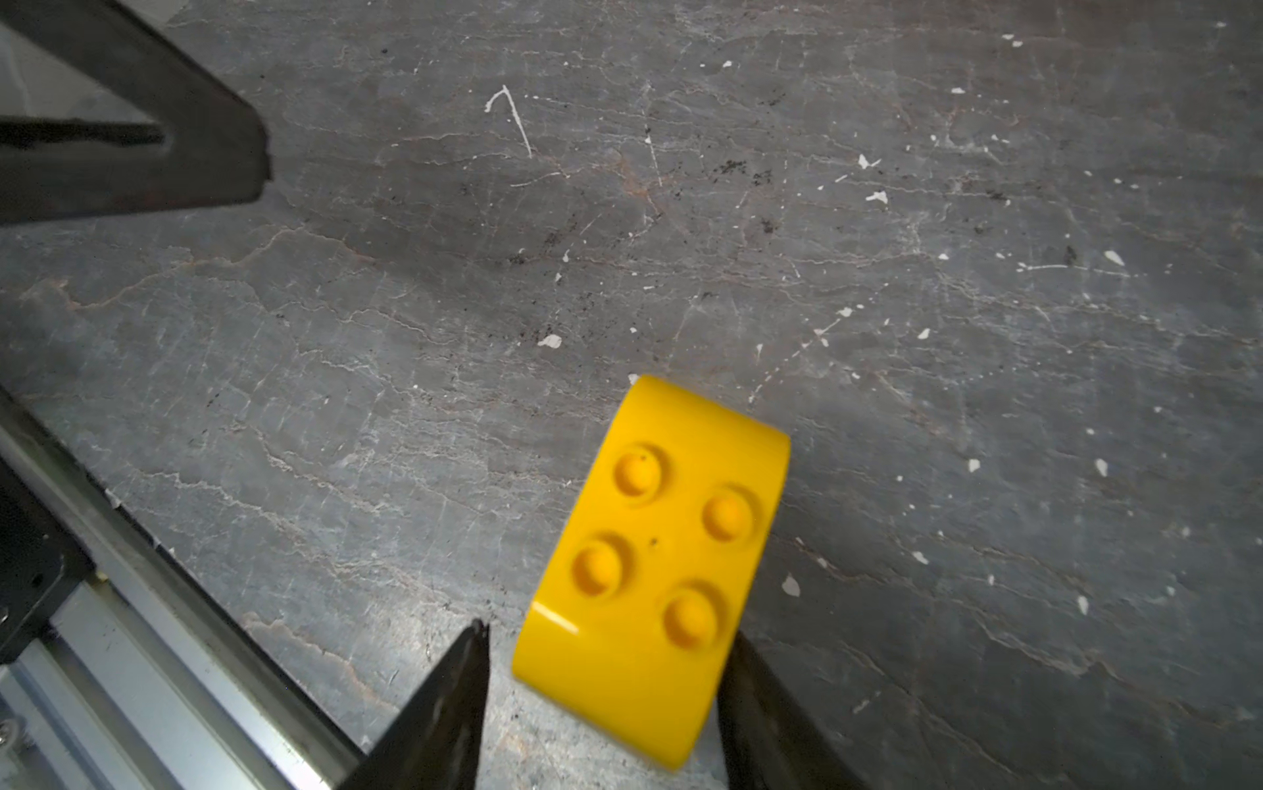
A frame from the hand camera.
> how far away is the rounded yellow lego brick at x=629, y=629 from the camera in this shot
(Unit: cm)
The camera is 7.3 centimetres from the rounded yellow lego brick at x=629, y=629.
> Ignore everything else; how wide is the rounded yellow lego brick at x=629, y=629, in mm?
Around 32 millimetres, I'd say.
